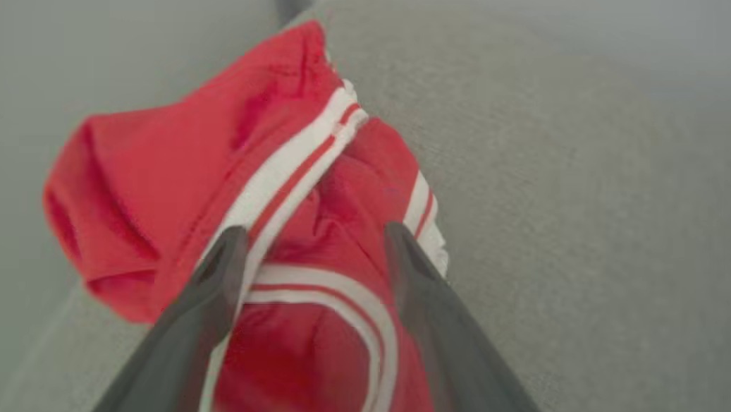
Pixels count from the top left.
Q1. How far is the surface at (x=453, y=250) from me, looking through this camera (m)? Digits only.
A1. 0.168

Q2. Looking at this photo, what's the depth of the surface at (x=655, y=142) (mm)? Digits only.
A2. 191

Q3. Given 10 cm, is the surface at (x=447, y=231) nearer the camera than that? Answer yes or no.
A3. no

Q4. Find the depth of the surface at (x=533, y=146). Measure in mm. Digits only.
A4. 185

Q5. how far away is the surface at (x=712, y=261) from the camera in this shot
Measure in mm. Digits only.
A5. 172

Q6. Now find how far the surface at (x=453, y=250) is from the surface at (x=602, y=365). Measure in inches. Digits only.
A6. 3.2

